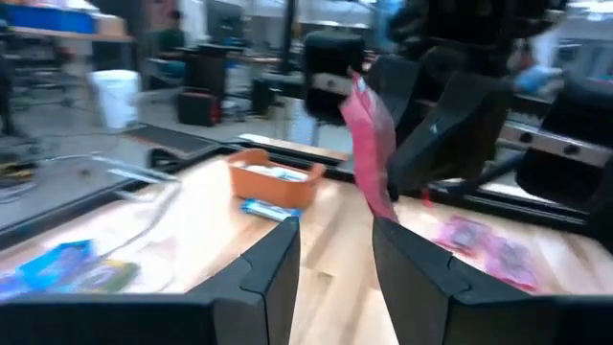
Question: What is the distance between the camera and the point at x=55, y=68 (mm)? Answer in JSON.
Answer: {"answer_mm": 3659}

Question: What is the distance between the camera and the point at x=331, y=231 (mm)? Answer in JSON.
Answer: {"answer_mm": 460}

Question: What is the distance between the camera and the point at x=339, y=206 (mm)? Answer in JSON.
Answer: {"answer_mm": 539}

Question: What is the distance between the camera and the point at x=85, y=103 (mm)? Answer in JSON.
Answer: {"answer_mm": 3897}

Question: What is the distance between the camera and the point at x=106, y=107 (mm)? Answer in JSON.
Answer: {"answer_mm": 3651}

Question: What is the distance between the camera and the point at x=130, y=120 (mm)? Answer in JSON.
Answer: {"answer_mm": 3814}

